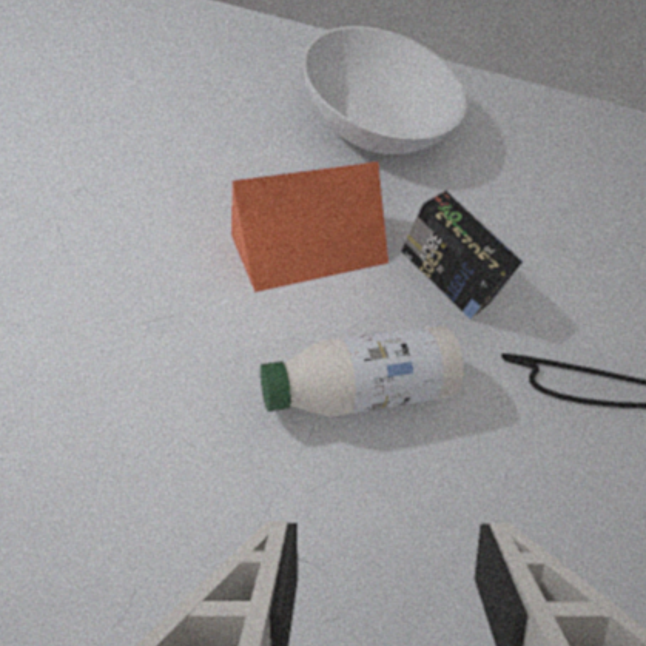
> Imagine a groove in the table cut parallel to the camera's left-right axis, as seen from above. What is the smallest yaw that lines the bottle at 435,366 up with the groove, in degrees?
13°
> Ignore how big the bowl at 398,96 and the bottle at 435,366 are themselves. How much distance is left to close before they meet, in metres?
0.171 meters
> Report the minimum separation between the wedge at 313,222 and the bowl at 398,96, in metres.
0.042 meters
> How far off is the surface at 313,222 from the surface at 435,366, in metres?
0.144 meters
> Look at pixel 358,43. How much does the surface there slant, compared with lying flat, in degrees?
65°
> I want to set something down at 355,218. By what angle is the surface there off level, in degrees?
45°
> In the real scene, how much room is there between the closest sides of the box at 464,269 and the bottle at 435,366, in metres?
0.052 meters
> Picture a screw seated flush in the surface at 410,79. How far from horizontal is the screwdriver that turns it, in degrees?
39°
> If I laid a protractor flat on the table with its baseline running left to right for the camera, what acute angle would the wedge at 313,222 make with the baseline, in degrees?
22°
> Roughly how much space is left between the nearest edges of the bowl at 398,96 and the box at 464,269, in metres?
0.065 meters
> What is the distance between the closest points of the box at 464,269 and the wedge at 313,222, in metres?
0.015 meters
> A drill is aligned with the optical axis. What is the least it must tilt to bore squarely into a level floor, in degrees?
34°
